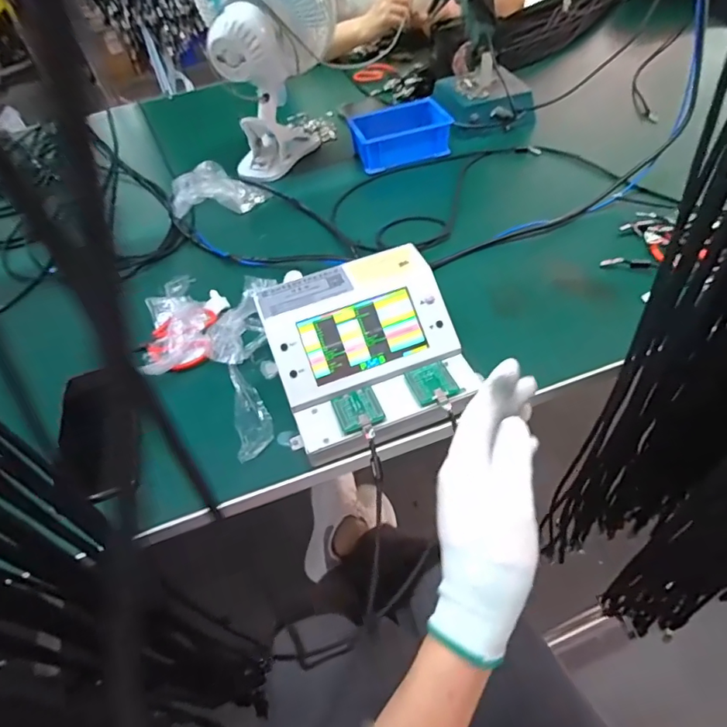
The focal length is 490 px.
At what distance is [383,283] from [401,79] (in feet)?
2.074

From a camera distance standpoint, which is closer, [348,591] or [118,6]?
[348,591]

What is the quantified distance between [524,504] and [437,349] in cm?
21.2

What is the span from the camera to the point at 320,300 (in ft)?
1.527

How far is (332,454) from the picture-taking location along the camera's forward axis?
17.14 inches

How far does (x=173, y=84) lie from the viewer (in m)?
1.582

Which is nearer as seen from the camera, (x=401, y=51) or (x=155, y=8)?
(x=401, y=51)

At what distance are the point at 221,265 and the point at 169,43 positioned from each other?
121.8 cm

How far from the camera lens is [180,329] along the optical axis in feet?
1.816

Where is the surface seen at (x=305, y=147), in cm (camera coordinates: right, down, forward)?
(-9.7, -36.4, 83.5)

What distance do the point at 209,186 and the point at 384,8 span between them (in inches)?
22.27

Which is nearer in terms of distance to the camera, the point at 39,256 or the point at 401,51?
the point at 39,256

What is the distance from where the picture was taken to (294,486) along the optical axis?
0.395 m

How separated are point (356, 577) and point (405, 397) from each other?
21.95 inches

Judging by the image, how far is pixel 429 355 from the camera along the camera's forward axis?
0.468 metres

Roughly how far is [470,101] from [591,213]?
0.287m

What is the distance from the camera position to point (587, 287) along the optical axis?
21.51 inches

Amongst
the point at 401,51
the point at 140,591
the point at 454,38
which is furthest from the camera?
the point at 401,51

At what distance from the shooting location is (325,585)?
2.900ft

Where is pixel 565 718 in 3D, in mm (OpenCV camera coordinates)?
(201, 353, 493)

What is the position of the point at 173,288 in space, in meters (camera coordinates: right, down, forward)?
(-0.239, -0.094, 0.621)

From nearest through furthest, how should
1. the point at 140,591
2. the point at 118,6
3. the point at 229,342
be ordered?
the point at 140,591, the point at 229,342, the point at 118,6

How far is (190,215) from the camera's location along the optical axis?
0.724 meters
